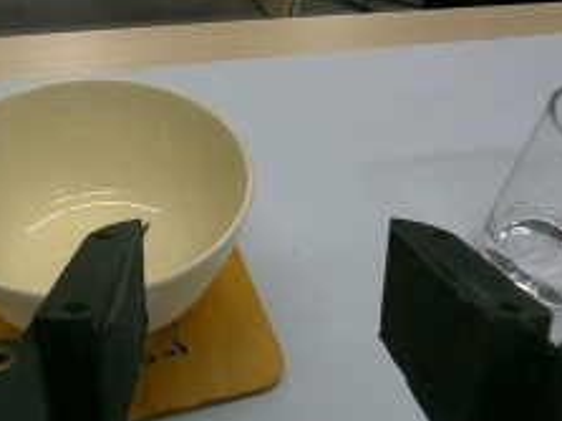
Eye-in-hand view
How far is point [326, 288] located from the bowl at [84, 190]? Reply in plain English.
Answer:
The real-world distance between point [326, 288] and the bowl at [84, 190] is approximately 12.4 cm.
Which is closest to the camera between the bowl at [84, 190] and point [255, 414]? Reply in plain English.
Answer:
Out of the bowl at [84, 190] and point [255, 414], closest to the camera is point [255, 414].
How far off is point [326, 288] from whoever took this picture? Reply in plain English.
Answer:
Point [326, 288] has a depth from the camera of 26.5 cm.
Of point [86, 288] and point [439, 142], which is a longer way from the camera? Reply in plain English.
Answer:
Between point [86, 288] and point [439, 142], the object deeper in the scene is point [439, 142].
